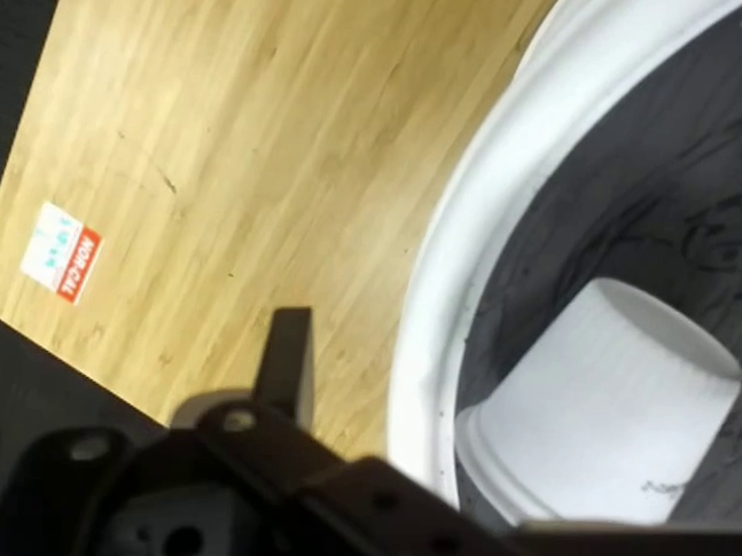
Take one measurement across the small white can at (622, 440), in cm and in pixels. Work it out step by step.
True size ≈ 3.9 cm
Endpoints: (530, 350), (680, 497)
Apparent size = sqrt((680 - 530)^2 + (497 - 350)^2) = 210 px
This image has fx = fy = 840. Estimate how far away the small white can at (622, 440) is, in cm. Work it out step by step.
Distance = focal length * true size / apparent size = 840 * 3.9 / 210 = 15.6 cm
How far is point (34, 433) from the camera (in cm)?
172.6
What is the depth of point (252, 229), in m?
0.413
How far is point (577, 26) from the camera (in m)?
0.165
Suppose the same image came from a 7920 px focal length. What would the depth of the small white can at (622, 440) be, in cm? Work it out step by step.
Distance = focal length * true size / apparent size = 7920 * 3.9 / 210 = 147.1 cm
